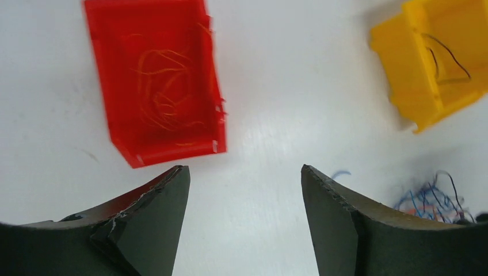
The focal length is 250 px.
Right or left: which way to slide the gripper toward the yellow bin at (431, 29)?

My answer: right.

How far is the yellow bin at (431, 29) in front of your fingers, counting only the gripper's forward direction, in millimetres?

I'd say 292 mm.

